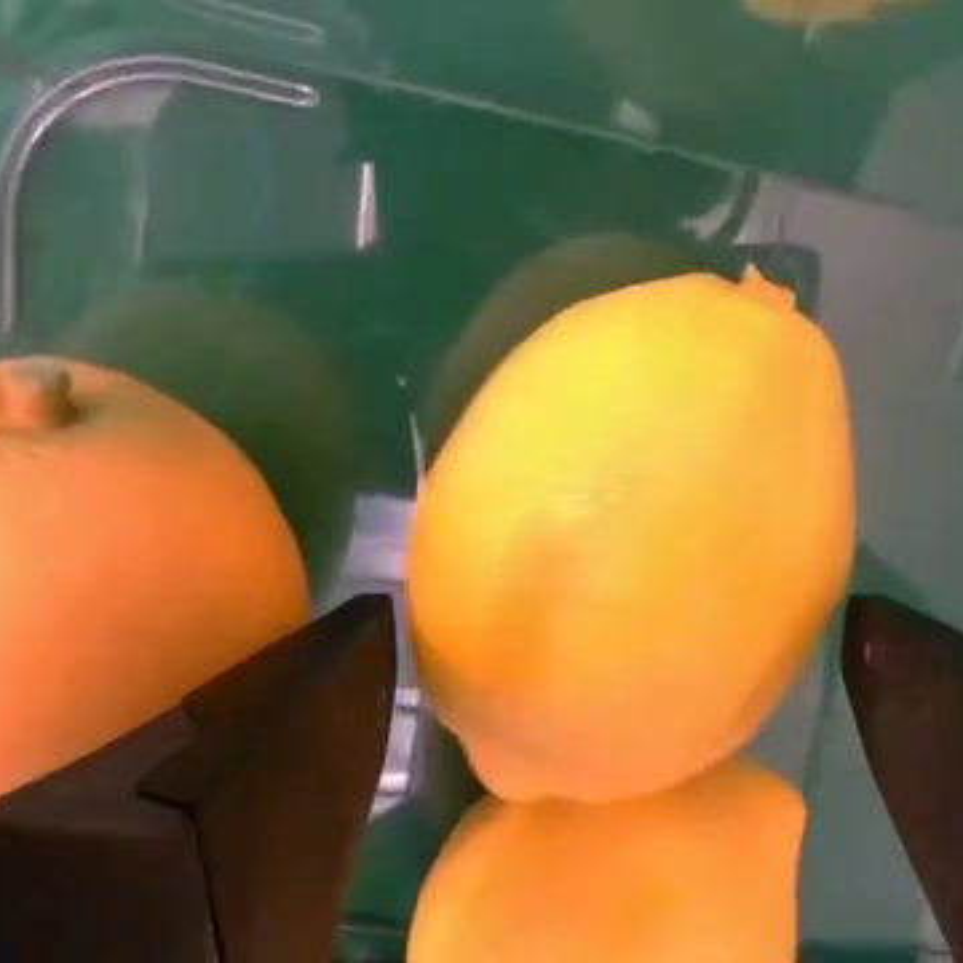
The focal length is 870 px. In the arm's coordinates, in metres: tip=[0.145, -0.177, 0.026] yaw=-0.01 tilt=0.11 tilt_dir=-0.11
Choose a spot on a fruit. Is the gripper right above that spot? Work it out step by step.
Fruit: at (25, 565)
Spot straight below the gripper: (631, 640)
Error right in the image ≈ -0.061 m
Error up in the image ≈ 0.021 m
Image right, in the arm's axes = (cos(yaw), sin(yaw)) = (cos(-0.01), sin(-0.01)) = (1.000, -0.010)
Image up, in the arm's axes = (-sin(yaw), cos(yaw)) = (0.010, 1.000)
Move = error right × image right + error up × image up = -0.061 × (1.000, -0.010) + 0.021 × (0.010, 1.000) = (-0.061, 0.022) m
Target = tip + move = (0.145, -0.177) + (-0.061, 0.022) = (0.084, -0.155) m
Distance to move = √((-0.061)² + 0.022²) = 0.065 m
Lined up (within 0.02 m)? 0.065 ≥ 0.02, so no
